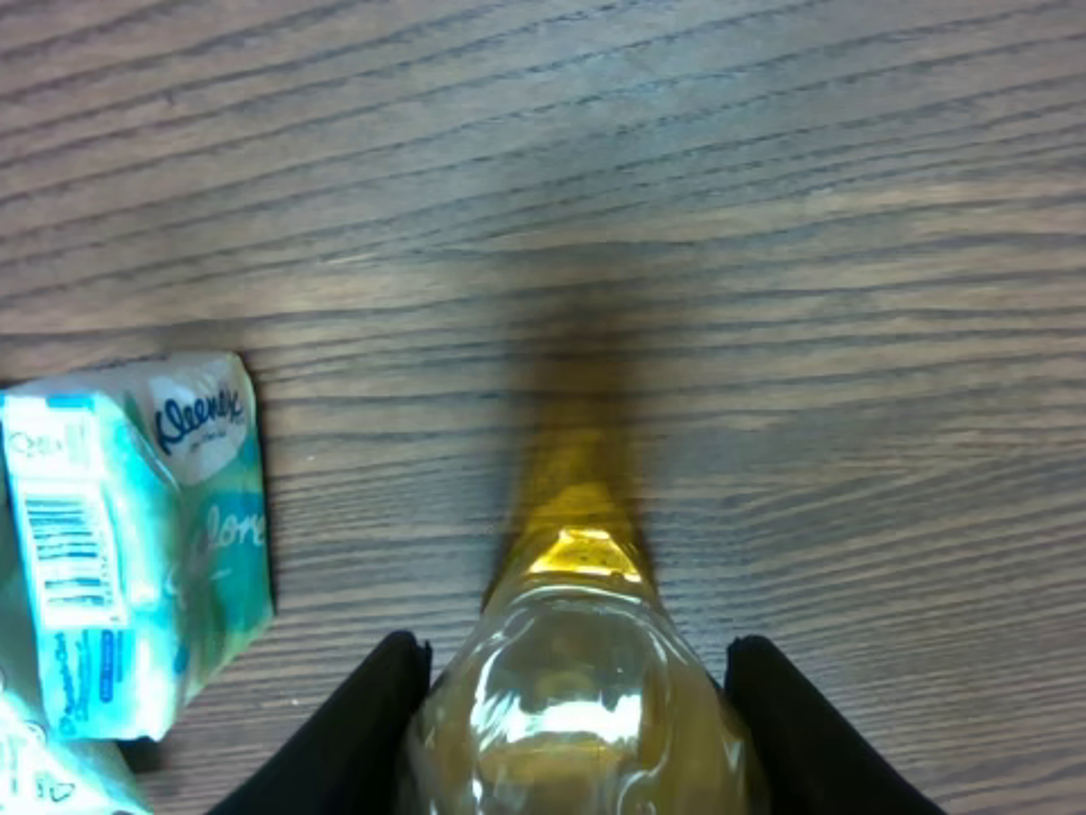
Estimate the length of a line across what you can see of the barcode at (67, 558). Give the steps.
True size ~ 1.6 cm
Edge pixels: (31, 564), (116, 550)
Apparent size = sqrt((116 - 31)**2 + (564 - 550)**2) = 86 px
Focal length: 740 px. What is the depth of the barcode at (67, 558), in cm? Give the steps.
Distance from the camera = focal length * true size / apparent size = 740 * 1.6 / 86 = 13.8 cm
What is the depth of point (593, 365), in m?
0.182
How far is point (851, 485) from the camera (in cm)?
18.9
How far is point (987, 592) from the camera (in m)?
0.195
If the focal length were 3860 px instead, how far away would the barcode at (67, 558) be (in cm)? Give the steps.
Distance from the camera = focal length * true size / apparent size = 3860 * 1.6 / 86 = 71.8 cm
